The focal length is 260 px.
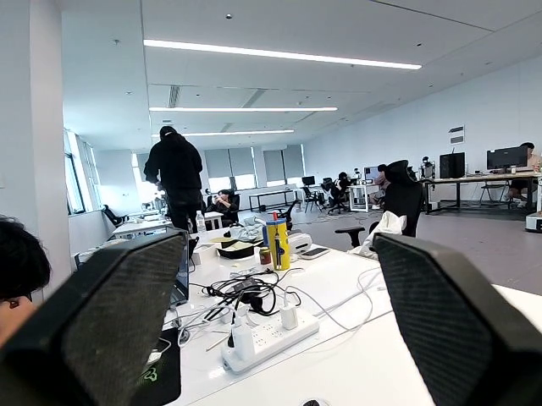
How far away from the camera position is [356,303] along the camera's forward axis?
0.702 meters

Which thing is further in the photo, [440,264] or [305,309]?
[305,309]

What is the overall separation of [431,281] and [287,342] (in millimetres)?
551

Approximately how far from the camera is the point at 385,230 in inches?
60.53

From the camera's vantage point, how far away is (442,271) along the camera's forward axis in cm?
6.0

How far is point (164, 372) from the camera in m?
0.536

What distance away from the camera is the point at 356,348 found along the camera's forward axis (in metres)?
0.525

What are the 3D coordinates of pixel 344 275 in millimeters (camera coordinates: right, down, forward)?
(239, 189, 904)

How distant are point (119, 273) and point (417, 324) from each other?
3.10 inches

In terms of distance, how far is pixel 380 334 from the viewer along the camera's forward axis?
0.557 m

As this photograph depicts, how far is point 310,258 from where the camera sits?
44.47 inches

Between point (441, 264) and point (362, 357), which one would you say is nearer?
point (441, 264)

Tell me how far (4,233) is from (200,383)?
574 mm

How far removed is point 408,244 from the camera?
0.074 metres

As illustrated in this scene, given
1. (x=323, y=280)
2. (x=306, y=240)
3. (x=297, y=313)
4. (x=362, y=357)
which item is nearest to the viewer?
(x=362, y=357)

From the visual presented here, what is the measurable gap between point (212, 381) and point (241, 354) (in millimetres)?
72

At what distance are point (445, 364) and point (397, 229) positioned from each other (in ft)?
5.303

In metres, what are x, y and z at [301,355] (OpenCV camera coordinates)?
(0.052, 0.273, 0.525)

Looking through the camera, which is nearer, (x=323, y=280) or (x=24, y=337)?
(x=24, y=337)

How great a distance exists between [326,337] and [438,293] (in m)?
0.571

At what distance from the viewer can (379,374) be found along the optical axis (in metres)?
0.451

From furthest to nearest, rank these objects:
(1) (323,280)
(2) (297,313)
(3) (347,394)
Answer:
1. (1) (323,280)
2. (2) (297,313)
3. (3) (347,394)

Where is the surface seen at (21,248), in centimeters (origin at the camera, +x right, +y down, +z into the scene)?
(-61.0, 6.2, 60.9)
